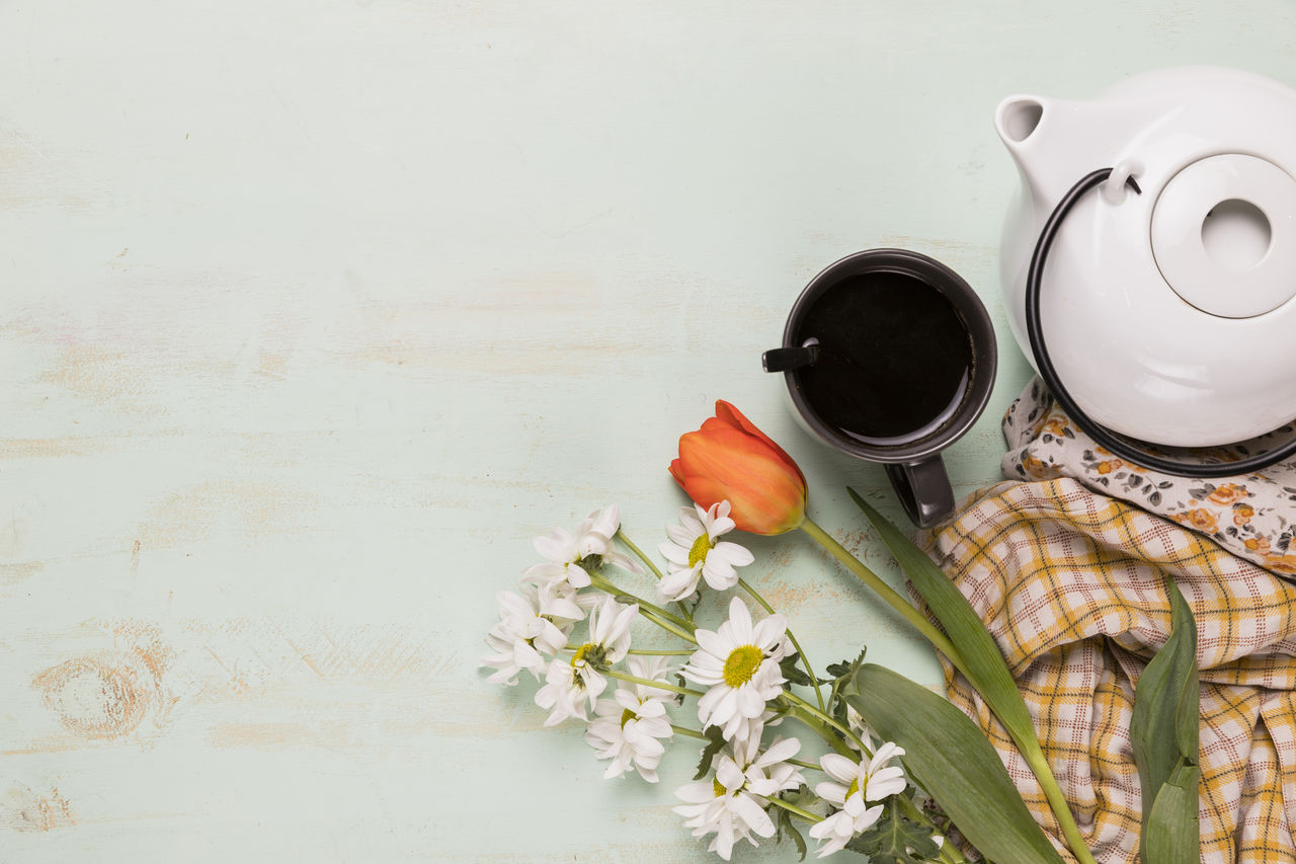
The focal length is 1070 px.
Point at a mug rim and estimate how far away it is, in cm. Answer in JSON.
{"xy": [964, 313], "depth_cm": 43.6}
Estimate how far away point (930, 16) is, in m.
0.50
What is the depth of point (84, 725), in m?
0.49
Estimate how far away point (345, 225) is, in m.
0.49
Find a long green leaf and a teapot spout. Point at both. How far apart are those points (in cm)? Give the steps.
Long green leaf: pixel (979, 664), depth ≈ 45.5 cm
Teapot spout: pixel (1061, 140), depth ≈ 38.4 cm
Gap in the image plane ≈ 20.4 cm
Depth gap = 45.5 - 38.4 = 7.1 cm
Total distance = √(gap in the image plane² + depth gap²) = √(20.4² + 7.1²) = 21.6 cm
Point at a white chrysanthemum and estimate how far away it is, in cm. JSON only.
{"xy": [737, 669], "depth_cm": 42.7}
